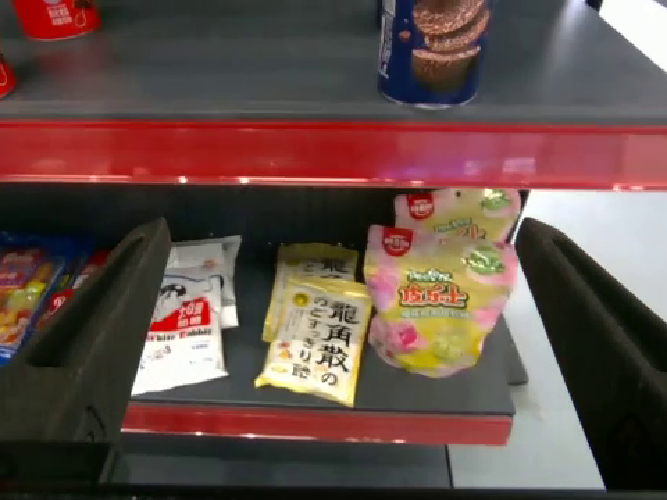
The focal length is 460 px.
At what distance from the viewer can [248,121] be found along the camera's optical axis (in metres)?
0.287

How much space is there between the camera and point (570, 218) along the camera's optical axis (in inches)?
65.40

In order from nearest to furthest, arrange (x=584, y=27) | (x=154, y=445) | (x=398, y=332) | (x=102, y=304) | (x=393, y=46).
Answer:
(x=102, y=304)
(x=393, y=46)
(x=584, y=27)
(x=398, y=332)
(x=154, y=445)

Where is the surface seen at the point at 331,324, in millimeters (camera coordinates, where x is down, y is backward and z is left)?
(107, -656, 4)

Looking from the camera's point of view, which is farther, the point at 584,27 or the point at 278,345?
the point at 278,345

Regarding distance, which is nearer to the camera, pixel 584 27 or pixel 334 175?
pixel 334 175

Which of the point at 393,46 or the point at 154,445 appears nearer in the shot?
the point at 393,46

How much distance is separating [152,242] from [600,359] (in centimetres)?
10.1

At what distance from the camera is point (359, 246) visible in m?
0.797

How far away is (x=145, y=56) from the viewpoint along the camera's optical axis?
1.198 feet

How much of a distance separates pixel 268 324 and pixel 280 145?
0.428 m

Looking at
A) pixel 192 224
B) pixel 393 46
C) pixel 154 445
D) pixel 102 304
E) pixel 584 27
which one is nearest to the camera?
pixel 102 304

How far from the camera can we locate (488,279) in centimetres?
53.2

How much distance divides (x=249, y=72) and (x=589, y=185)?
0.246 metres

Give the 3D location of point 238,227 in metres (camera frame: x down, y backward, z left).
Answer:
(-0.038, -0.774, 0.164)

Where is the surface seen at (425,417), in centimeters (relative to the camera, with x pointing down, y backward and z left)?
(21.6, -59.5, -11.8)

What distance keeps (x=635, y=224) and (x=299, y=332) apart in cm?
150.6

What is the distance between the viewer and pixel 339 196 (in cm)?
73.7

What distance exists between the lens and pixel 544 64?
1.110ft

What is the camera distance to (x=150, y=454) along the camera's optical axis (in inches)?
37.22

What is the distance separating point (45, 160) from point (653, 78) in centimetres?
41.3

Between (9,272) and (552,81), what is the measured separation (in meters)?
0.788

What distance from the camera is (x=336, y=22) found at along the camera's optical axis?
0.419 metres
